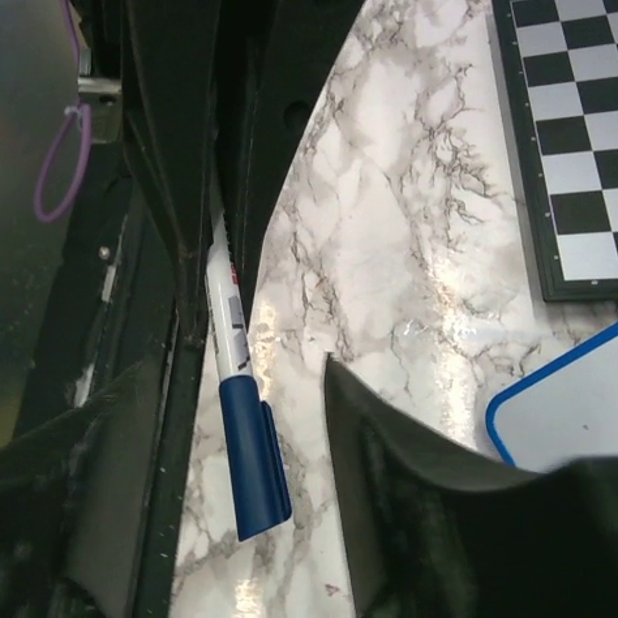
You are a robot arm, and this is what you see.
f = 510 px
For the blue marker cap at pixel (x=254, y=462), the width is 1.3cm.
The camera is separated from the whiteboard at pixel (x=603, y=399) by 26.9cm.
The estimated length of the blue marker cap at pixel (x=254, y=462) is 3.9cm.
